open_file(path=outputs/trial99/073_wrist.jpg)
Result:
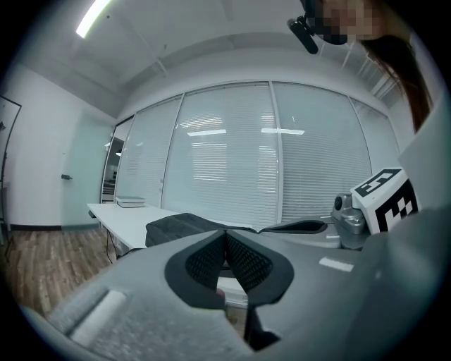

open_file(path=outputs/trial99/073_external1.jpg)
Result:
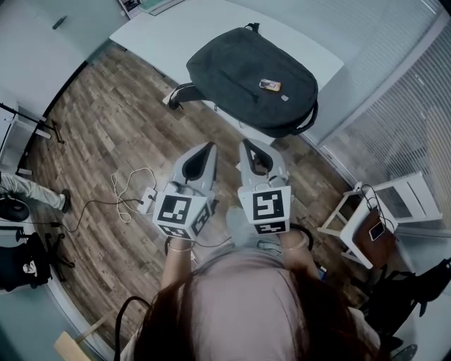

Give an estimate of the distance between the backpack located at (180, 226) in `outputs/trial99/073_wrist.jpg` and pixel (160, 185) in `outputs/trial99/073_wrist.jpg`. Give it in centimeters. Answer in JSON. {"value_cm": 79.3}
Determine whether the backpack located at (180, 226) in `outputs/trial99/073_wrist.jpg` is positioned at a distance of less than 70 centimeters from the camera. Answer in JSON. {"value": true}
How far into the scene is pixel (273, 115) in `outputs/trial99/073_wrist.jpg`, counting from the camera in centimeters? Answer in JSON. {"value_cm": 89.3}
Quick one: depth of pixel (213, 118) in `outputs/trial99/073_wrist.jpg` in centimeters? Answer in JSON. {"value_cm": 102.0}
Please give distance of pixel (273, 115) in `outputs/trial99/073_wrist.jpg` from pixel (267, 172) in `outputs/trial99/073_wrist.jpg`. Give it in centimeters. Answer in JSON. {"value_cm": 58.0}
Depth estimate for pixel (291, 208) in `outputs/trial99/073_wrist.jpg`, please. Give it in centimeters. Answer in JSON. {"value_cm": 73.1}
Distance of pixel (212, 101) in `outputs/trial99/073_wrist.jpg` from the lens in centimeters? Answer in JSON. {"value_cm": 107.1}
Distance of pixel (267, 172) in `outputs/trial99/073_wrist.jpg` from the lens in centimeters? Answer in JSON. {"value_cm": 83.0}
